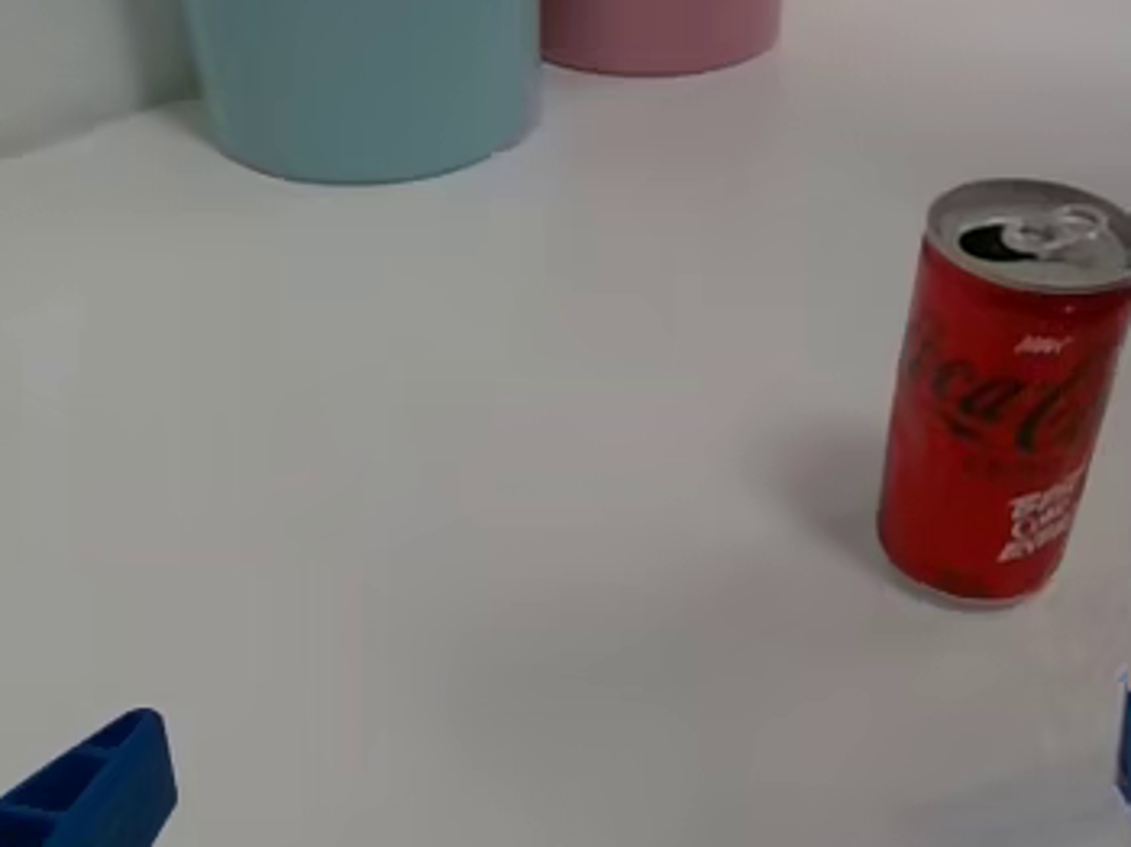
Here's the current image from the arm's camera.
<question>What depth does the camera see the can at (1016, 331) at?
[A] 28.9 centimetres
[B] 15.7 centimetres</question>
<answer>A</answer>
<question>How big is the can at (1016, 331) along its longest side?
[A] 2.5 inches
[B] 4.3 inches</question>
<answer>B</answer>
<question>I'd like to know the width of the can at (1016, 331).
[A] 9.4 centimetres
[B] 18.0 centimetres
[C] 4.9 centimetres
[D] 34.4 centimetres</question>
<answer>C</answer>
